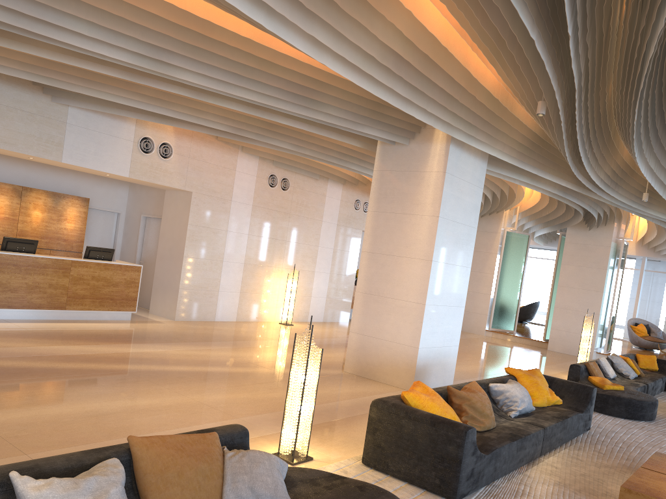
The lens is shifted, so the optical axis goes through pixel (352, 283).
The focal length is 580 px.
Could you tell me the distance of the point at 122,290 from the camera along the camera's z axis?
415 inches

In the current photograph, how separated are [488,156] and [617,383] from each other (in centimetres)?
445

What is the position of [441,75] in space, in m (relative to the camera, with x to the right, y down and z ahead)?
(0.97, -2.28, 6.33)

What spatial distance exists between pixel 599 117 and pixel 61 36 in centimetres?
623

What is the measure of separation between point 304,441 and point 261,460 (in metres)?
1.57

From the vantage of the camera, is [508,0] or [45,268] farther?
[45,268]

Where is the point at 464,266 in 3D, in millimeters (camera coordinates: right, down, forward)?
(1713, -248, 8895)

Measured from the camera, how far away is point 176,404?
5.87 meters

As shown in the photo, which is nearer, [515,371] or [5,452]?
[5,452]

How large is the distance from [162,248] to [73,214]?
1948 millimetres

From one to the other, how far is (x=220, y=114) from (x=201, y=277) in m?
3.98

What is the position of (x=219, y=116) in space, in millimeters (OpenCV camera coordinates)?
(-2125, -2647, 9182)

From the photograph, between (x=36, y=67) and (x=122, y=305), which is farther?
(x=122, y=305)

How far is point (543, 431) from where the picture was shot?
5775mm

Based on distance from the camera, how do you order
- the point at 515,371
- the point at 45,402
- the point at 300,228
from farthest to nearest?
the point at 300,228 → the point at 515,371 → the point at 45,402

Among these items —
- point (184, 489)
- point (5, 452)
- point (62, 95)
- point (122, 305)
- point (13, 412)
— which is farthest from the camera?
point (122, 305)

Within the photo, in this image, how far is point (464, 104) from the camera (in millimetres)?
6869

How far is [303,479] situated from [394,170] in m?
5.83

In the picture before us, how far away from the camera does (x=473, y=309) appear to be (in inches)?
721

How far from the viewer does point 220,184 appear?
11958 millimetres

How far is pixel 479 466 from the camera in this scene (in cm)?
455

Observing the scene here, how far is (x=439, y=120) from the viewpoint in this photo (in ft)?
23.7

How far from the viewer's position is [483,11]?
183 inches
